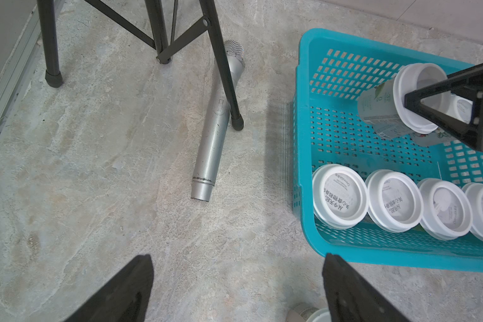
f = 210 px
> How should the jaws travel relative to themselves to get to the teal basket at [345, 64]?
The fingertips need to go 0.154 metres to the right, 0.040 metres up and 0.260 metres forward.
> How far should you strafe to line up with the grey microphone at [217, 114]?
About 0.032 metres to the left, I think.
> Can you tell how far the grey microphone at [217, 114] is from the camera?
I'd estimate 0.297 metres.
